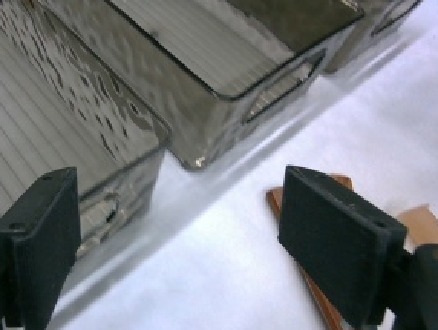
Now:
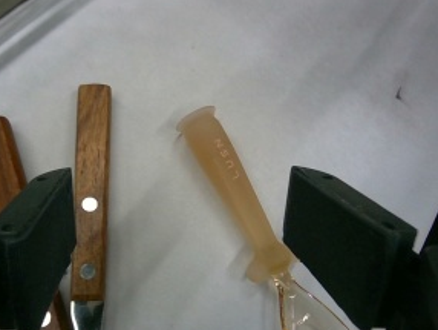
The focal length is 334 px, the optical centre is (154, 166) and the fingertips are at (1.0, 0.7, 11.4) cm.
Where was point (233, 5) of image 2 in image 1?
[413, 132]
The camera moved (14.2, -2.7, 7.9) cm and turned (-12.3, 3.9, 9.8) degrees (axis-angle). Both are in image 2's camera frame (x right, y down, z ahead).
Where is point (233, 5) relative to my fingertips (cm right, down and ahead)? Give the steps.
Same point in image 1: (413, 132)
Lens distortion: small
Without the rotation = (413, 132) rotated by (12.3, -3.9, -9.8) degrees = (377, 17)
Shift in x = 377 - 233 = 144 px
Pixels from centre = 377 - 154 = 223 px
Depth = (focal length * move right - pixels from centre * move ahead) / shift = (334 * 14.2 - 223 * 7.9) / 144 = (4742.8 - 1761.7) / 144 = 2981.1 / 144 = 20.7 cm
Right of the camera = (x - centre x) * depth / focal length = (233 - 154) * 20.7 / 334 = 4.9 cm
Down from the camera = (y - centre y) * depth / focal length = (5 - 166) * 20.7 / 334 = -10.0 cm
Offset = (right, down, depth) - fingertips = (4.9, -10.0, 20.7) - (1.0, 0.7, 11.4) = (3.9, -10.7, 9.3) cm
Between the fingers? no
